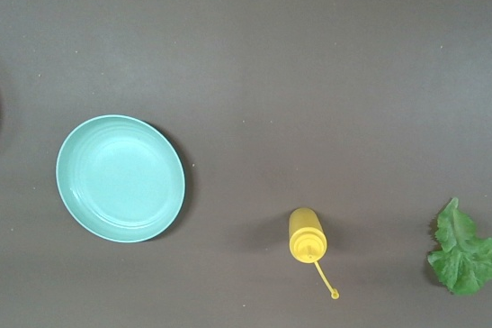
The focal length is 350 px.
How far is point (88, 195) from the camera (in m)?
0.558
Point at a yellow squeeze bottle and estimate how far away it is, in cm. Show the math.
Location: (308, 244)
Opposite edges: (295, 258), (324, 252)
Apparent size = √((324 − 295)² + (258 − 252)²) = 30 px
True size ≈ 3.7 cm
Depth = focal length × true size / apparent size = 350 × 3.7 / 30 = 43.2 cm
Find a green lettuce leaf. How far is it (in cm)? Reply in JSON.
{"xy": [469, 260], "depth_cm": 57.9}
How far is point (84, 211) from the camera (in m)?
0.557
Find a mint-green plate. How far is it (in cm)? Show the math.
Location: (119, 168)
Opposite edges: (73, 131), (167, 226)
Apparent size = √((167 − 73)² + (226 − 131)²) = 134 px
True size ≈ 19.8 cm
Depth = focal length × true size / apparent size = 350 × 19.8 / 134 = 51.7 cm
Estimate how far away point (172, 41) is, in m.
0.513
